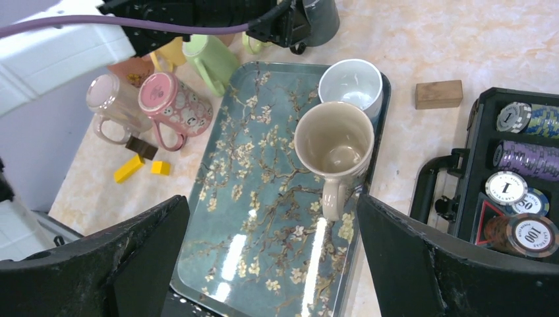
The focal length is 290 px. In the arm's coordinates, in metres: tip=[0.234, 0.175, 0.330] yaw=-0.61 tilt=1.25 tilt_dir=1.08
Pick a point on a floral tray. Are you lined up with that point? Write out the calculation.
Floral tray: at (262, 267)
Spot straight below the gripper: (347, 243)
Error right in the picture: about -0.137 m
Error up in the picture: about -0.033 m
Picture right, in the arm's axes = (cos(yaw), sin(yaw)) = (cos(-0.61), sin(-0.61)) = (0.820, -0.573)
Picture up, in the arm's axes = (-sin(yaw), cos(yaw)) = (0.573, 0.820)
Move = error right * picture right + error up * picture up = -0.137 * (0.820, -0.573) + (-0.033) * (0.573, 0.820) = (-0.131, 0.051) m
Goal = tip + move = (0.234, 0.175) + (-0.131, 0.051) = (0.103, 0.226) m
Length of the move = sqrt((-0.131)^2 + 0.051^2) = 0.141 m
Lined up (within 0.02 m)? 0.141 >= 0.02, so no
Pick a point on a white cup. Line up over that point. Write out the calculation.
White cup: at (350, 84)
Spot straight below the gripper: (347, 243)
Error right in the picture: about 0.031 m
Error up in the picture: about 0.240 m
Picture right, in the arm's axes = (cos(yaw), sin(yaw)) = (cos(-0.61), sin(-0.61)) = (0.820, -0.573)
Picture up, in the arm's axes = (-sin(yaw), cos(yaw)) = (0.573, 0.820)
Move = error right * picture right + error up * picture up = 0.031 * (0.820, -0.573) + 0.240 * (0.573, 0.820) = (0.163, 0.179) m
Goal = tip + move = (0.234, 0.175) + (0.163, 0.179) = (0.397, 0.354) m
Length of the move = sqrt(0.163^2 + 0.179^2) = 0.242 m
Already lined up (within 0.02 m)? 0.242 >= 0.02, so no
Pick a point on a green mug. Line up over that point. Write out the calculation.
Green mug: at (210, 57)
Spot straight below the gripper: (347, 243)
Error right in the picture: about -0.209 m
Error up in the picture: about 0.326 m
Picture right, in the arm's axes = (cos(yaw), sin(yaw)) = (cos(-0.61), sin(-0.61)) = (0.820, -0.573)
Picture up, in the arm's axes = (-sin(yaw), cos(yaw)) = (0.573, 0.820)
Move = error right * picture right + error up * picture up = -0.209 * (0.820, -0.573) + 0.326 * (0.573, 0.820) = (0.015, 0.387) m
Goal = tip + move = (0.234, 0.175) + (0.015, 0.387) = (0.249, 0.562) m
Length of the move = sqrt(0.015^2 + 0.387^2) = 0.387 m
Already lined up (within 0.02 m)? 0.387 >= 0.02, so no
